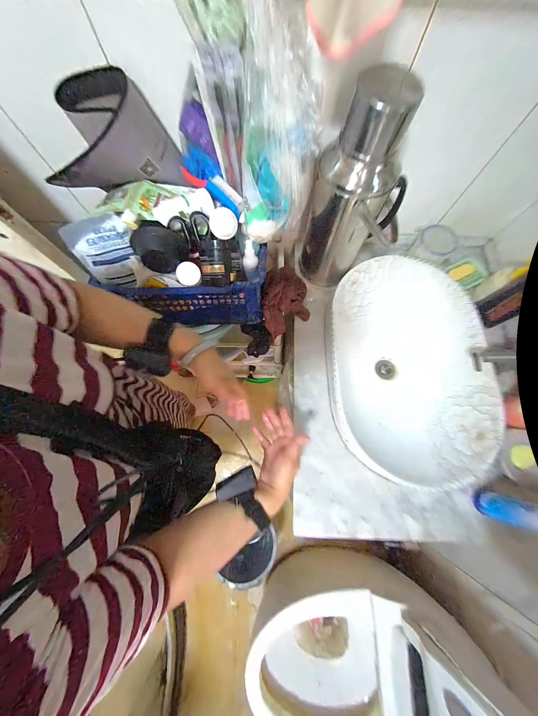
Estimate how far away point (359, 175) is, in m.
0.455
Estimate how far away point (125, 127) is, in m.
0.379
